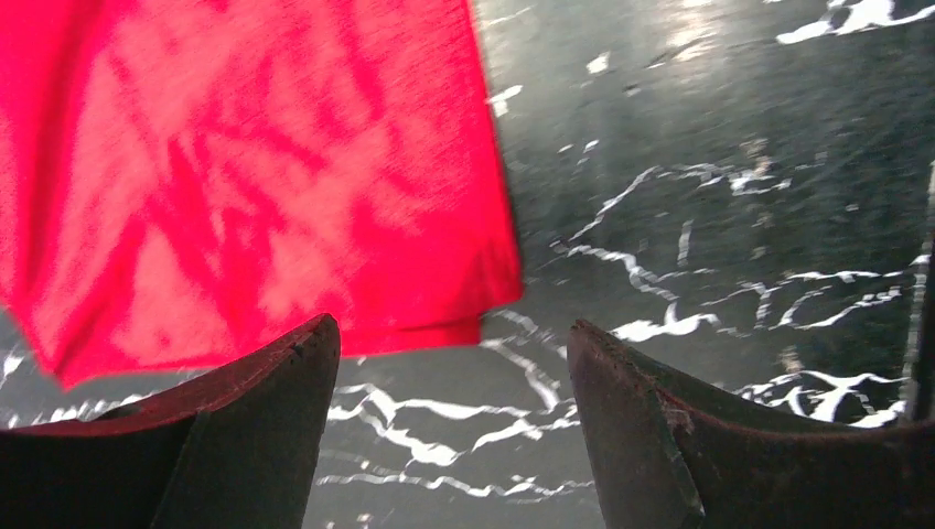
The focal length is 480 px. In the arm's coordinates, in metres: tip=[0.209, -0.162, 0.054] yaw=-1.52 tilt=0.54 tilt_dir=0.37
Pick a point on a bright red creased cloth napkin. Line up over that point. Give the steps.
Bright red creased cloth napkin: at (251, 175)
Spot straight below the gripper: (470, 279)
Error right in the picture: about -0.088 m
Error up in the picture: about 0.037 m
Picture right, in the arm's axes = (cos(yaw), sin(yaw)) = (cos(-1.52), sin(-1.52)) = (0.051, -0.999)
Picture up, in the arm's axes = (-sin(yaw), cos(yaw)) = (0.999, 0.051)
Move = error right * picture right + error up * picture up = -0.088 * (0.051, -0.999) + 0.037 * (0.999, 0.051) = (0.032, 0.090) m
New position = tip + move = (0.209, -0.162) + (0.032, 0.090) = (0.241, -0.072) m
Length of the move = sqrt(0.032^2 + 0.090^2) = 0.096 m
Lined up before the move (within 0.02 m)? 0.096 >= 0.02, so no
